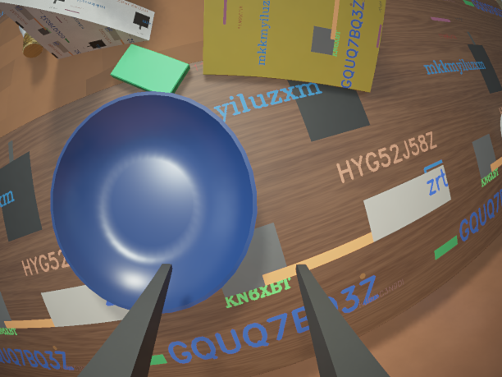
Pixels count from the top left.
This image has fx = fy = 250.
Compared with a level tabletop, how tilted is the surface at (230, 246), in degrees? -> 46
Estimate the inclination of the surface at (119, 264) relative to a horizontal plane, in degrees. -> 32
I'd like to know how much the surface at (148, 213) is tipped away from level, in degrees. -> 0
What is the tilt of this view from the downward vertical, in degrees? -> 5
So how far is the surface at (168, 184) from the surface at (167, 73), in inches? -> 3.8
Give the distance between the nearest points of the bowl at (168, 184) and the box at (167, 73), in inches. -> 0.7
